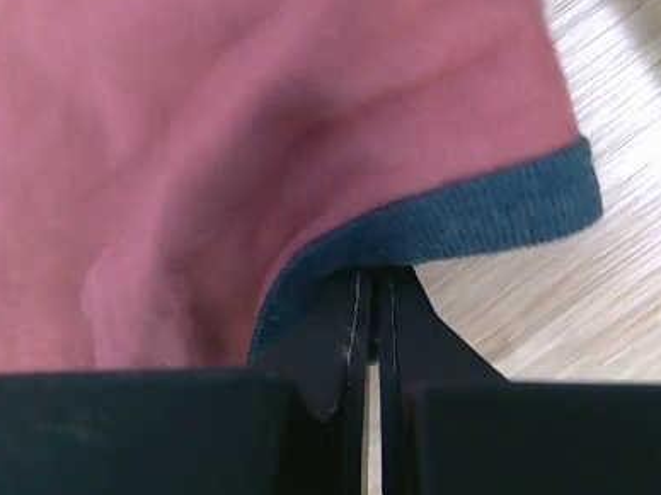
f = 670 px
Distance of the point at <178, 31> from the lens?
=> 14 cm or so.
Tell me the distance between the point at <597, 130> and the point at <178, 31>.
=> About 9 cm, straight-line.
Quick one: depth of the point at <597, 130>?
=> Depth: 14 cm.
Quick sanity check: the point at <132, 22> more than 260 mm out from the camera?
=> no
